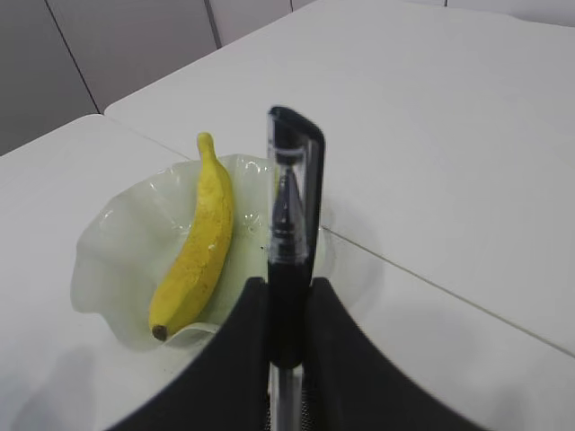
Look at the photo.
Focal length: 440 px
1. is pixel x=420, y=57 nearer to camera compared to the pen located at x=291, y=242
no
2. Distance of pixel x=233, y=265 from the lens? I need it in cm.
41.1
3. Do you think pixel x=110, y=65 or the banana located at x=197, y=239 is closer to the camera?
banana located at x=197, y=239
